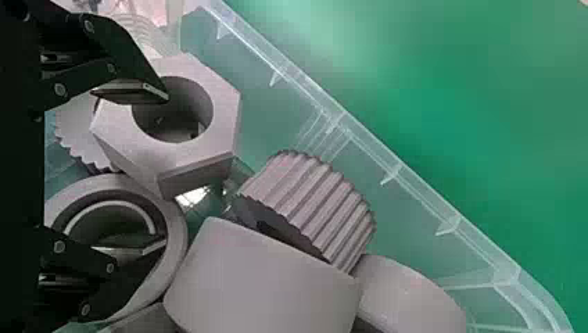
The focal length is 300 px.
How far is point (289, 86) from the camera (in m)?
0.187
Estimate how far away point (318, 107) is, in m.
0.185
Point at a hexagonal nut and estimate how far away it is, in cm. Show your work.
Pixel: (174, 157)
Edges: (125, 170), (231, 86)
Size in pixels = √((231 - 125)² + (170 - 86)²) = 135 px
True size ≈ 8.7 cm
Depth = focal length × true size / size in pixels = 300 × 8.7 / 135 = 19.3 cm
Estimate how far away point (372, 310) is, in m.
0.194
